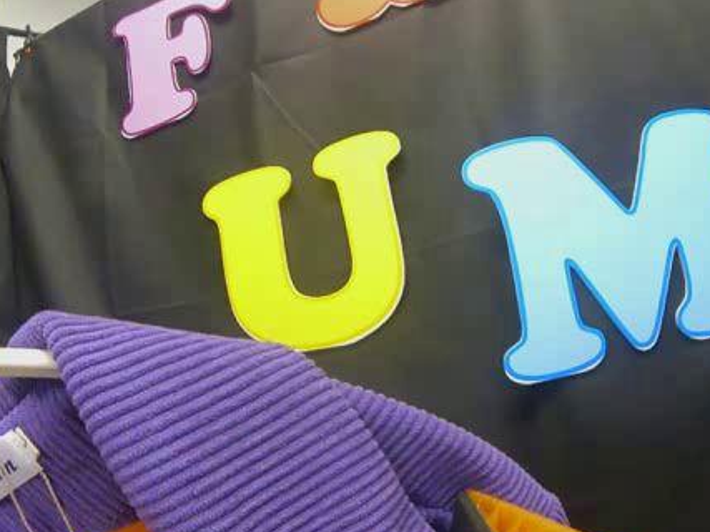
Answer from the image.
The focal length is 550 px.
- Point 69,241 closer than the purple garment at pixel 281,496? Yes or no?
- no
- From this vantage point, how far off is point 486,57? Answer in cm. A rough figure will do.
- 70 centimeters
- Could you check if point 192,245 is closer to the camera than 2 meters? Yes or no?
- yes
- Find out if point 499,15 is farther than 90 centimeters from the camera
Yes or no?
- no
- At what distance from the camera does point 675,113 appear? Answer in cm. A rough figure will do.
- 59 centimeters
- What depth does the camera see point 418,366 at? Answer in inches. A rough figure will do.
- 26 inches
